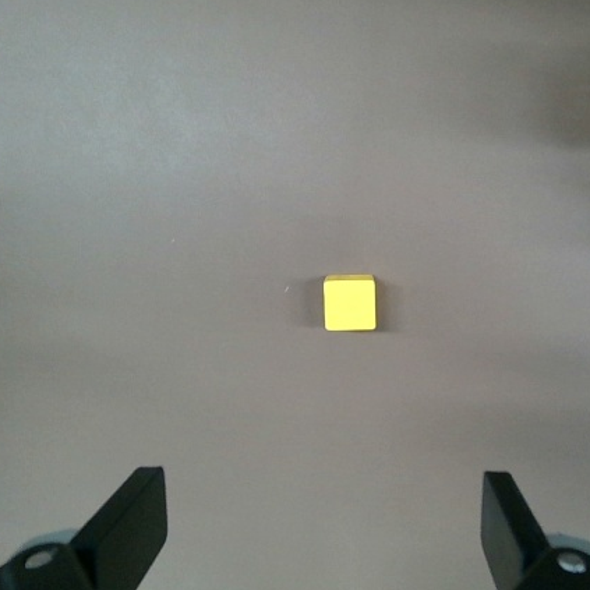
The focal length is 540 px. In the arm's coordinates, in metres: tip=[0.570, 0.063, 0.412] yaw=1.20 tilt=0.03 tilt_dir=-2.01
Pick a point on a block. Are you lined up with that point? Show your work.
Block: pixel (349, 301)
Going straight down, the gripper lands at: (361, 306)
Gap right in the picture ~ -0.011 m
Gap up in the picture ~ 0.004 m
Picture right, in the arm's axes = (cos(yaw), sin(yaw)) = (cos(1.20), sin(1.20)) = (0.362, 0.932)
Picture up, in the arm's axes = (-sin(yaw), cos(yaw)) = (-0.932, 0.362)
Move = gap right * picture right + gap up * picture up = -0.011 * (0.362, 0.932) + 0.004 * (-0.932, 0.362) = (-0.008, -0.009) m
Target = tip + move = (0.570, 0.063) + (-0.008, -0.009) = (0.562, 0.054) m
Distance to move = sqrt((-0.008)**2 + (-0.009)**2) = 0.012 m
Lined up (within 0.02 m)? 0.012 < 0.02, so yes
